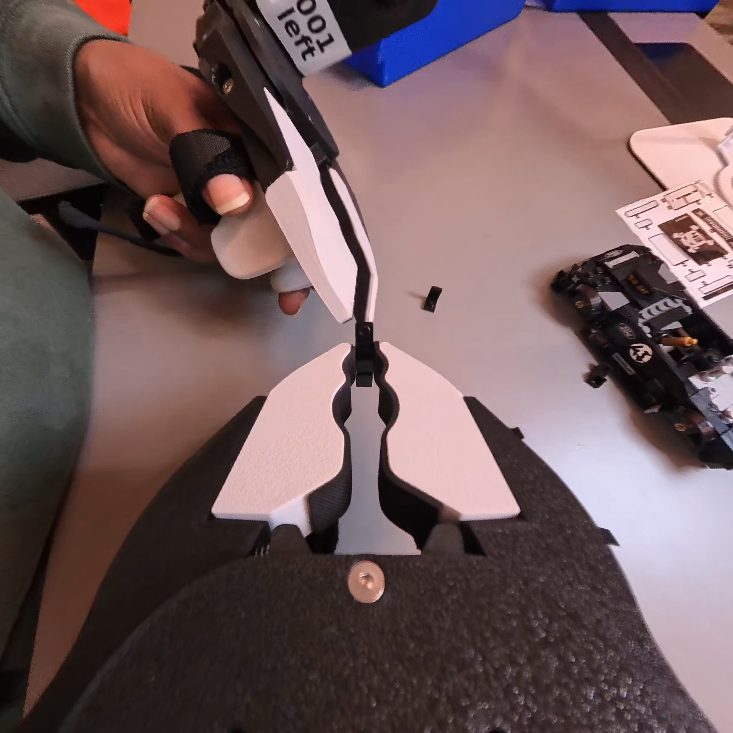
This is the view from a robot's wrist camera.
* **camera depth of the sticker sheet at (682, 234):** 0.266 m
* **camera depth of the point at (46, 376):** 0.153 m
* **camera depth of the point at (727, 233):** 0.263 m
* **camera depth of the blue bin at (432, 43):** 0.324 m
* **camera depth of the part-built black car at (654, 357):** 0.191 m
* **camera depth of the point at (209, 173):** 0.115 m
